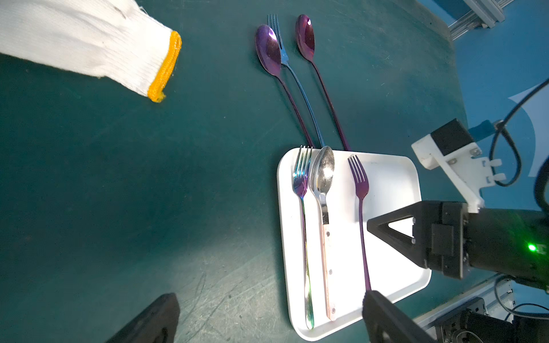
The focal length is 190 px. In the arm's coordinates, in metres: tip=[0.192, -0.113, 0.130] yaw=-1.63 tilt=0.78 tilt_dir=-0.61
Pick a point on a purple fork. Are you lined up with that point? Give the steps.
Purple fork: pixel (357, 169)
Spot straight below the gripper: (219, 249)
Error right in the picture ≈ 0.204 m
Error up in the picture ≈ 0.098 m
Picture right, in the arm's axes = (cos(yaw), sin(yaw)) = (cos(-1.63), sin(-1.63)) = (-0.059, -0.998)
Picture up, in the arm's axes = (-sin(yaw), cos(yaw)) = (0.998, -0.059)
Move = error right × picture right + error up × picture up = 0.204 × (-0.059, -0.998) + 0.098 × (0.998, -0.059) = (0.086, -0.209) m
Target = tip + move = (0.192, -0.113) + (0.086, -0.209) = (0.278, -0.322) m
Length of the move = √(0.086² + (-0.209)²) = 0.226 m
Lined up (within 0.02 m)? 0.226 ≥ 0.02, so no
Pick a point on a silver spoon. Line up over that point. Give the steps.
Silver spoon: pixel (321, 174)
Spot straight below the gripper: (219, 249)
Error right in the picture ≈ 0.121 m
Error up in the picture ≈ 0.081 m
Picture right, in the arm's axes = (cos(yaw), sin(yaw)) = (cos(-1.63), sin(-1.63)) = (-0.059, -0.998)
Picture up, in the arm's axes = (-sin(yaw), cos(yaw)) = (0.998, -0.059)
Move = error right × picture right + error up × picture up = 0.121 × (-0.059, -0.998) + 0.081 × (0.998, -0.059) = (0.074, -0.126) m
Target = tip + move = (0.192, -0.113) + (0.074, -0.126) = (0.266, -0.239) m
Length of the move = √(0.074² + (-0.126)²) = 0.146 m
Lined up to begin with (within 0.02 m)? 0.146 ≥ 0.02, so no
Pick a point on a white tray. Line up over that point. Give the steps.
White tray: pixel (397, 277)
Spot straight below the gripper: (219, 249)
Error right in the picture ≈ 0.291 m
Error up in the picture ≈ -0.062 m
Picture right, in the arm's axes = (cos(yaw), sin(yaw)) = (cos(-1.63), sin(-1.63)) = (-0.059, -0.998)
Picture up, in the arm's axes = (-sin(yaw), cos(yaw)) = (0.998, -0.059)
Move = error right × picture right + error up × picture up = 0.291 × (-0.059, -0.998) + (-0.062) × (0.998, -0.059) = (-0.079, -0.287) m
Target = tip + move = (0.192, -0.113) + (-0.079, -0.287) = (0.113, -0.400) m
Length of the move = √((-0.079)² + (-0.287)²) = 0.298 m
Lined up to begin with (within 0.02 m)? 0.298 ≥ 0.02, so no
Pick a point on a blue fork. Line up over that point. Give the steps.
Blue fork: pixel (271, 18)
Spot straight below the gripper: (219, 249)
Error right in the picture ≈ 0.060 m
Error up in the picture ≈ 0.292 m
Picture right, in the arm's axes = (cos(yaw), sin(yaw)) = (cos(-1.63), sin(-1.63)) = (-0.059, -0.998)
Picture up, in the arm's axes = (-sin(yaw), cos(yaw)) = (0.998, -0.059)
Move = error right × picture right + error up × picture up = 0.060 × (-0.059, -0.998) + 0.292 × (0.998, -0.059) = (0.288, -0.077) m
Target = tip + move = (0.192, -0.113) + (0.288, -0.077) = (0.480, -0.190) m
Length of the move = √(0.288² + (-0.077)²) = 0.298 m
Lined up to begin with (within 0.02 m)? 0.298 ≥ 0.02, so no
